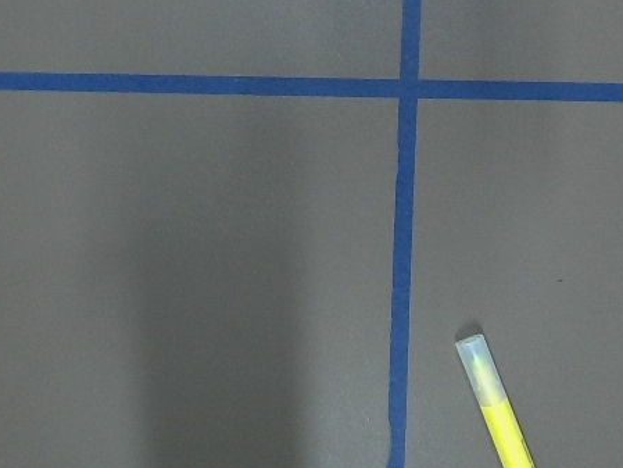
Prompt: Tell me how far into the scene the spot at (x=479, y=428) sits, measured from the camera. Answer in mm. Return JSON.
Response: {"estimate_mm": 348}

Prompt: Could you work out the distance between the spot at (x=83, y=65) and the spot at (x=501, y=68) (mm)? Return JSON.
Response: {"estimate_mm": 230}

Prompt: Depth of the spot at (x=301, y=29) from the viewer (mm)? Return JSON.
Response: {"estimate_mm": 352}

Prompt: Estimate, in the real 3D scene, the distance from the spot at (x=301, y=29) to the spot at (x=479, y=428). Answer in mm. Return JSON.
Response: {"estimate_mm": 239}

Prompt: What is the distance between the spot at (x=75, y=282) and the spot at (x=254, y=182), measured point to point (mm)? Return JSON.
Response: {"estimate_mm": 116}

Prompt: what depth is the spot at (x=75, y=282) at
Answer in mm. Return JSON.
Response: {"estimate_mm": 367}

